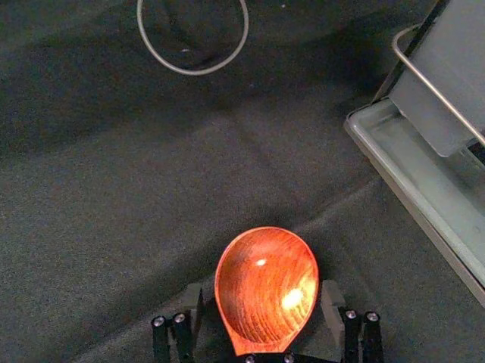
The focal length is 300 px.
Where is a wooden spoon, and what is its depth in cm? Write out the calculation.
Pixel: (267, 274)
Edges: (215, 294), (317, 285)
Apparent span = sqrt((317 - 215)^2 + (294 - 285)^2) = 102 px
True span: about 6.1 cm
Depth = focal length * true span / apparent span = 300 * 6.1 / 102 = 17.9 cm
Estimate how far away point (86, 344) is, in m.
0.18
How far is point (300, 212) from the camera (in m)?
0.22
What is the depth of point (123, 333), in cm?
18.2
